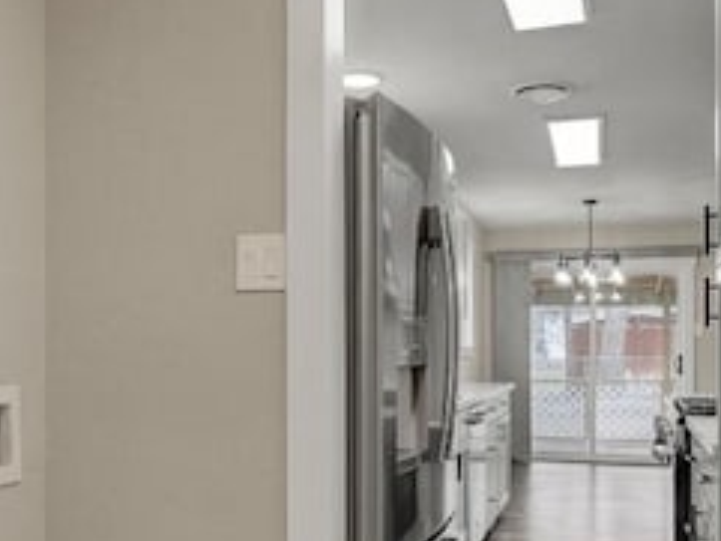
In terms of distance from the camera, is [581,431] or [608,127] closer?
[608,127]

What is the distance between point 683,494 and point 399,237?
190 centimetres

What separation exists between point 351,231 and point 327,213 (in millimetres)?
132

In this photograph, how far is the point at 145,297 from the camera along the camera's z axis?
2.16 m

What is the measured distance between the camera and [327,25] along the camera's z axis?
81.7 inches

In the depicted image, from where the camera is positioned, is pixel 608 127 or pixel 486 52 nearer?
pixel 486 52

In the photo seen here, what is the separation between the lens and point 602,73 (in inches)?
166

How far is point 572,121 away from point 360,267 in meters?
3.31

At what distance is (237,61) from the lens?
2119 mm

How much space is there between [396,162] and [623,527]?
4640 millimetres

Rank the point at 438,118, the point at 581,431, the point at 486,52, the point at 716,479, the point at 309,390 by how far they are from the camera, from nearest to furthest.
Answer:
the point at 309,390, the point at 716,479, the point at 486,52, the point at 438,118, the point at 581,431

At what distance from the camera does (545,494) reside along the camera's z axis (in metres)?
7.57

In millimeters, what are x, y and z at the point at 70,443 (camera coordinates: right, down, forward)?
(-722, 431, 2186)

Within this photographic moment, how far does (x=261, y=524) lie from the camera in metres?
2.05

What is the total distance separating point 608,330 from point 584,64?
6312 millimetres

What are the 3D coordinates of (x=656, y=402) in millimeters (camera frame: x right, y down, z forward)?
(3200, 1440, 9803)

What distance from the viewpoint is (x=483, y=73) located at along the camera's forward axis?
422cm

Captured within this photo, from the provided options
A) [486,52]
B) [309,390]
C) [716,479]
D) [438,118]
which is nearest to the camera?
[309,390]

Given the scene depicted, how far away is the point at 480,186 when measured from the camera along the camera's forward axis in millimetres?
7136

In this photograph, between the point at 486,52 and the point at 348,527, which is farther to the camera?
the point at 486,52

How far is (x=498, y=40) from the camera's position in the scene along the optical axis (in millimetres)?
3765

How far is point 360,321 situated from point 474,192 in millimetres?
5433

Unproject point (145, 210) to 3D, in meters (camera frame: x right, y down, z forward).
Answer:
(-0.52, -0.14, 2.17)
